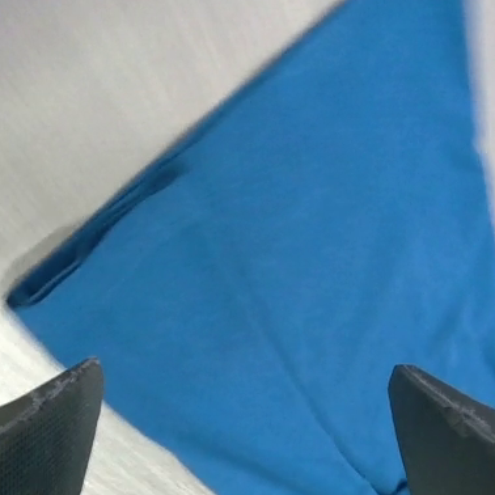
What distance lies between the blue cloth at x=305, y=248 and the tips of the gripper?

That's about 19 cm.

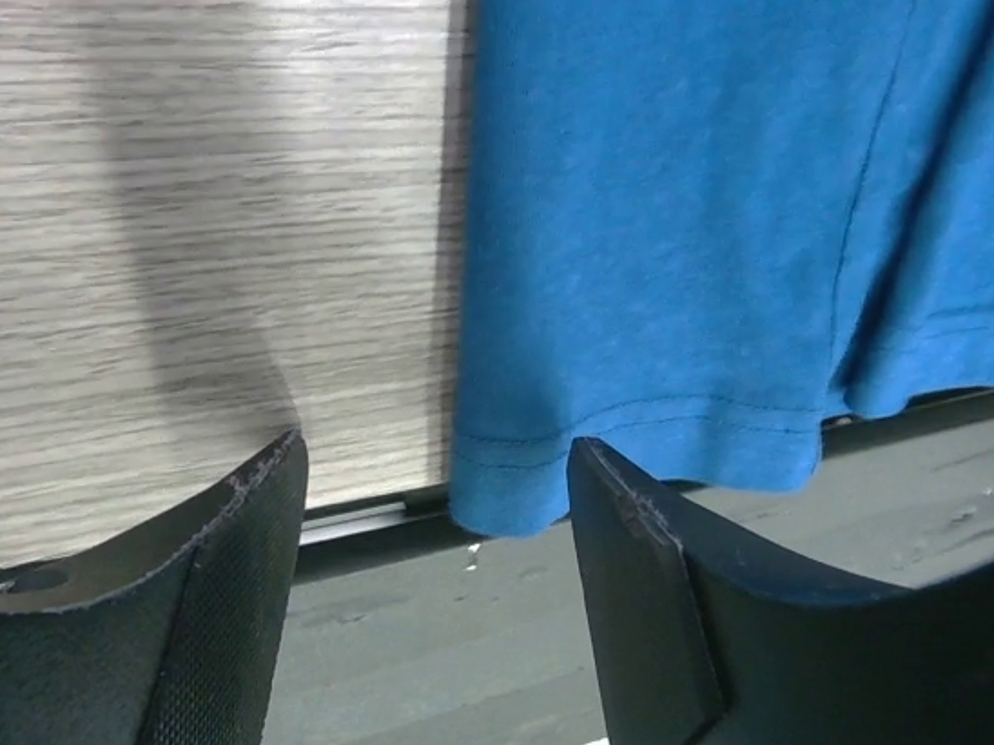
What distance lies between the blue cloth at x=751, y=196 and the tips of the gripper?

That's about 9 cm.

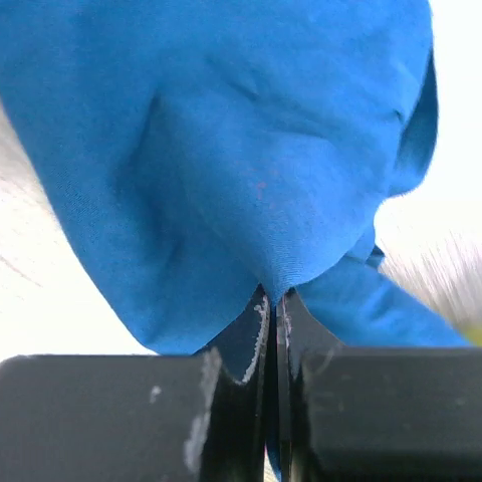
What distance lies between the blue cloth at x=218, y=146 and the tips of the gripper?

That's about 8 cm.

